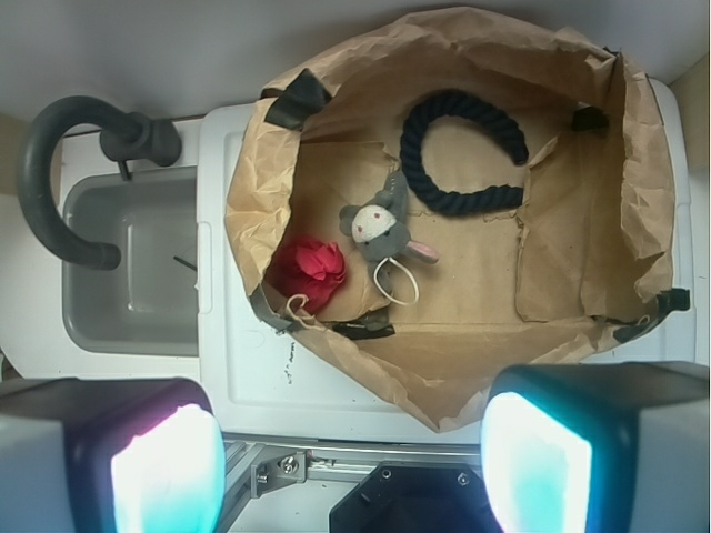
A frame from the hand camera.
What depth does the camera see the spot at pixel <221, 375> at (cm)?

Around 31.8 cm.

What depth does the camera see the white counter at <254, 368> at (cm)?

Around 31.6 cm.

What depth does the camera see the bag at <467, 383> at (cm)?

Around 18.6 cm.

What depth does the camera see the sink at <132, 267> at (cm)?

Around 36.5 cm.

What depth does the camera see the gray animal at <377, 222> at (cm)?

Around 25.0 cm.

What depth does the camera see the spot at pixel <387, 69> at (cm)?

Around 24.3 cm.

